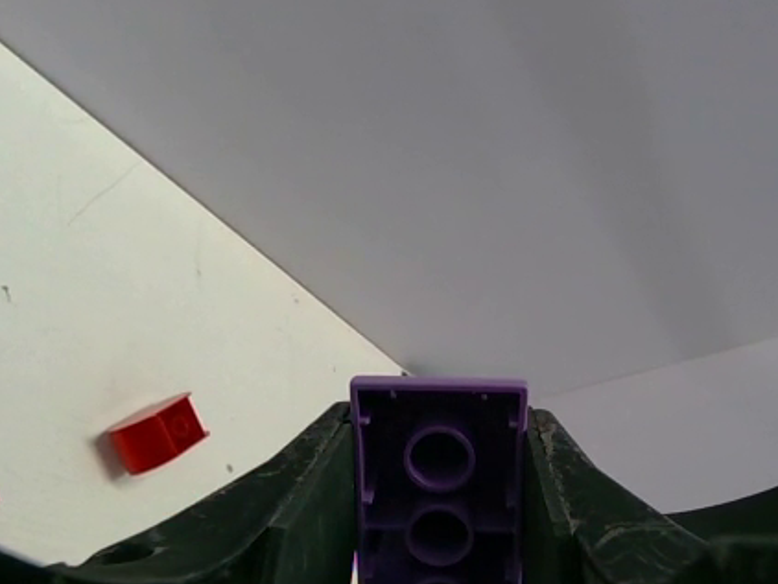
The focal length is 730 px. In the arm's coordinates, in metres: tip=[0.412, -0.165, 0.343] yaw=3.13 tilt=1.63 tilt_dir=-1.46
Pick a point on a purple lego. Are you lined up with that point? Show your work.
Purple lego: at (439, 441)
Going straight down, the gripper lands: left of the picture
Error right in the picture: about -0.007 m (measured in the arm's xy plane; from this camera angle, the point appears right of the landing spot)
Error up in the picture: about -0.011 m
Picture right, in the arm's axes = (cos(yaw), sin(yaw)) = (cos(3.13), sin(3.13)) = (-1.000, 0.012)
Picture up, in the arm's axes = (-sin(yaw), cos(yaw)) = (-0.012, -1.000)
Move = error right * picture right + error up * picture up = -0.007 * (-1.000, 0.012) + (-0.011) * (-0.012, -1.000) = (0.007, 0.011) m
Goal = tip + move = (0.412, -0.165) + (0.007, 0.011) = (0.419, -0.154) m
Length of the move = sqrt(0.007^2 + 0.011^2) = 0.013 m
Lined up (within 0.02 m)? 0.013 < 0.02, so yes
